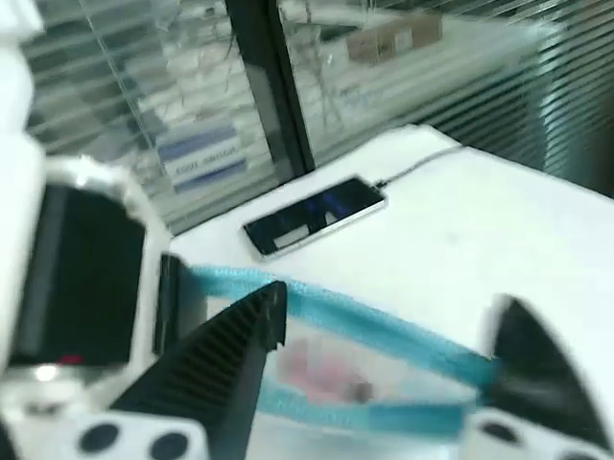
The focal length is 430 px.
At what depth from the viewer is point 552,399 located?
0.281 feet

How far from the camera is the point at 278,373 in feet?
1.168

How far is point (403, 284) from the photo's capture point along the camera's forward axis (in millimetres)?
405

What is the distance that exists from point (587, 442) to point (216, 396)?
7.0cm

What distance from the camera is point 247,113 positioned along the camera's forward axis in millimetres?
565

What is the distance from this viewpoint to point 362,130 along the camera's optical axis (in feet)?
2.109

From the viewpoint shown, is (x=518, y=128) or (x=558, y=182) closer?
(x=558, y=182)

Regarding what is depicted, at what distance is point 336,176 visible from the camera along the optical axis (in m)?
0.572

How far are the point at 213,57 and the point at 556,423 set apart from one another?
1.711 ft

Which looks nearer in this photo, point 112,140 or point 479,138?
point 112,140

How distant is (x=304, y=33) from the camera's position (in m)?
0.537

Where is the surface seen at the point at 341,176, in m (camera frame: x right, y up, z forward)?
(0.032, 0.071, 0.570)

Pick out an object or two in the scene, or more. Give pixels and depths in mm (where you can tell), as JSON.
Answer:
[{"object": "pouch", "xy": [384, 374], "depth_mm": 336}, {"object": "phone", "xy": [317, 215], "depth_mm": 509}, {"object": "teal band", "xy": [365, 321]}]

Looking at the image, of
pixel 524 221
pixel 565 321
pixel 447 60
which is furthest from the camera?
pixel 447 60

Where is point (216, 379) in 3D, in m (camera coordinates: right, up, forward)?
(-0.022, -0.032, 0.093)

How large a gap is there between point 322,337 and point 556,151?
2.475 feet

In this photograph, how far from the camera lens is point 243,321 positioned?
115mm

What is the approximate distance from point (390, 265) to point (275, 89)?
0.895 feet
